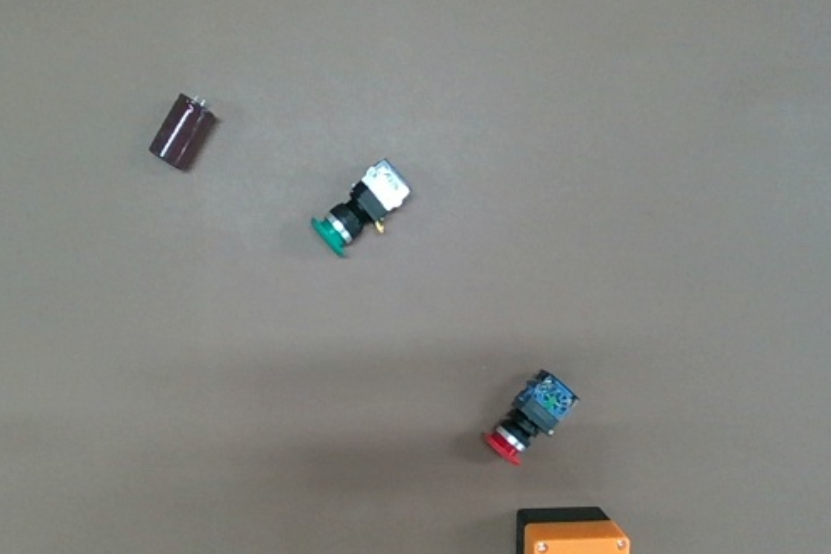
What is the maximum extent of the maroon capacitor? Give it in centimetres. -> The longest visible dimension of the maroon capacitor is 5.3 centimeters.
